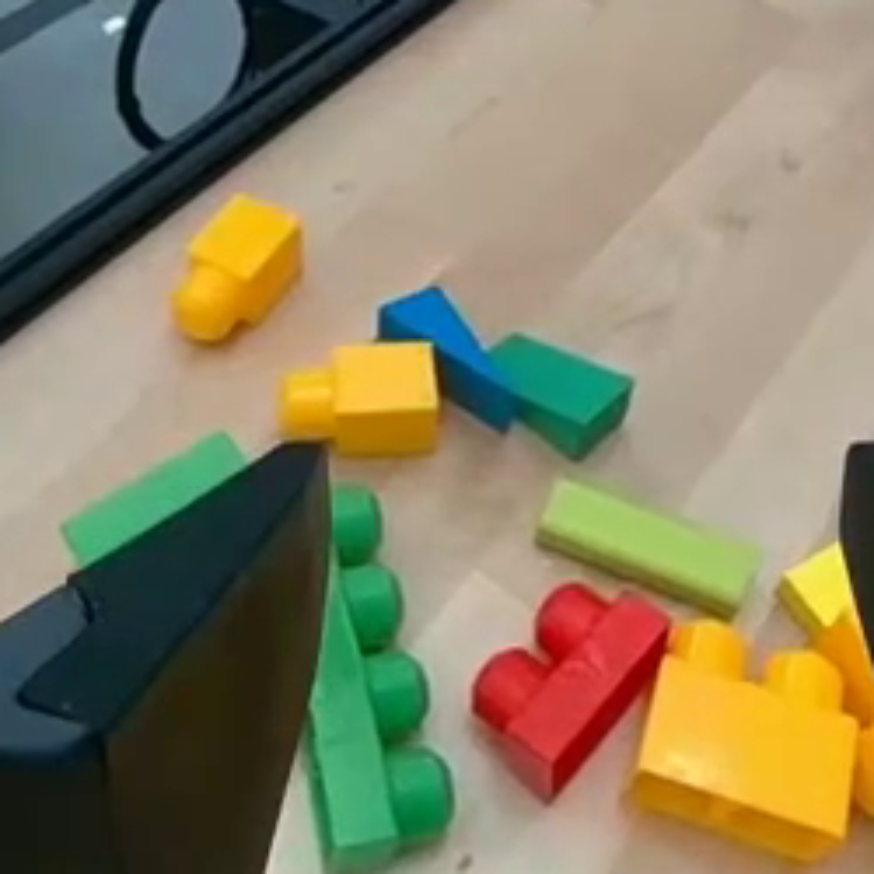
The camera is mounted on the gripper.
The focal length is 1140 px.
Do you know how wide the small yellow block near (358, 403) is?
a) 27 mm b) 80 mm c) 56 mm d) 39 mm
d)
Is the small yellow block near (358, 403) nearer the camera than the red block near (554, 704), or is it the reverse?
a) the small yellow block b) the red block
b)
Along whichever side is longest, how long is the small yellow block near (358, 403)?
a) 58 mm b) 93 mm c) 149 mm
a)
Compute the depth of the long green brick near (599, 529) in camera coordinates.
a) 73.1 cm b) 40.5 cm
b)
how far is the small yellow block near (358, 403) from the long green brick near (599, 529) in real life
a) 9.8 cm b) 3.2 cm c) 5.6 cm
a)
